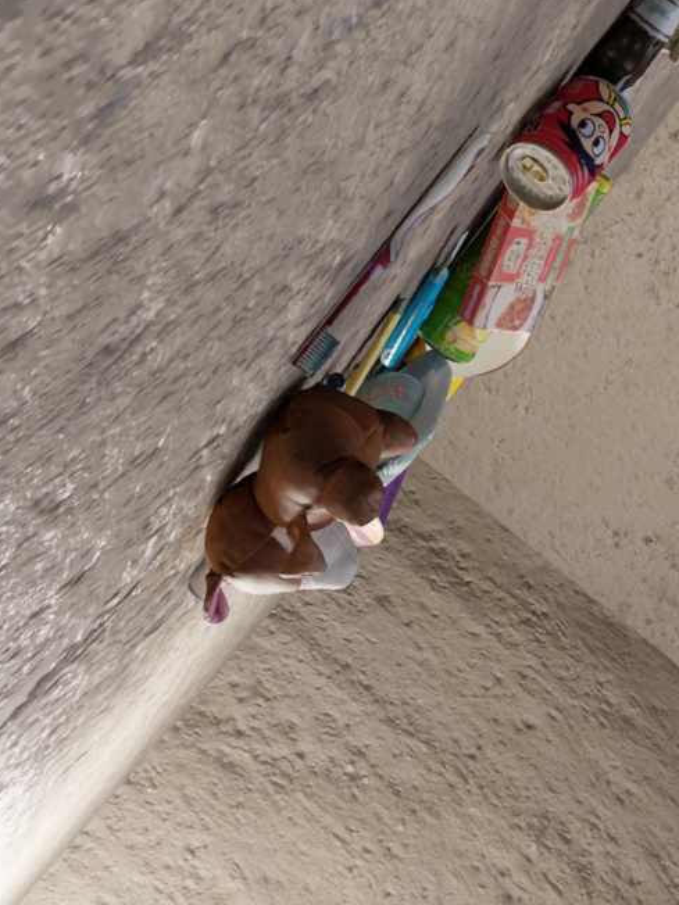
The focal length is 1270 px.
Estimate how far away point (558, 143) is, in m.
0.913
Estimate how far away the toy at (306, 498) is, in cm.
91.4
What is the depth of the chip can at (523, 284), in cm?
117.2
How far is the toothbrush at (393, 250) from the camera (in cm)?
77.7
